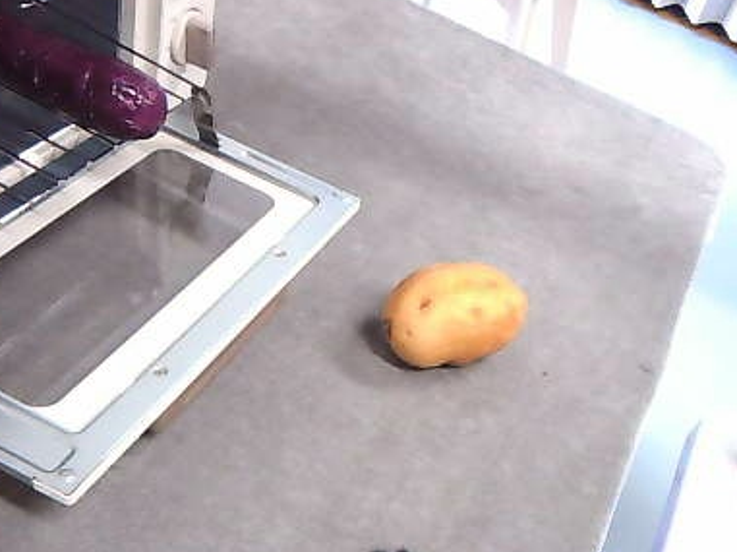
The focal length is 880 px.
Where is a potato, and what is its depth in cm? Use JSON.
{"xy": [455, 312], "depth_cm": 52.0}
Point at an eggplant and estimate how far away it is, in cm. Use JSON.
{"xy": [47, 62], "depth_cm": 46.6}
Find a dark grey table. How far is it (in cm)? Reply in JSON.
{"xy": [337, 423], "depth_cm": 50.6}
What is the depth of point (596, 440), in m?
0.547
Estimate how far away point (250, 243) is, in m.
0.523
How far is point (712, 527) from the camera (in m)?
0.524
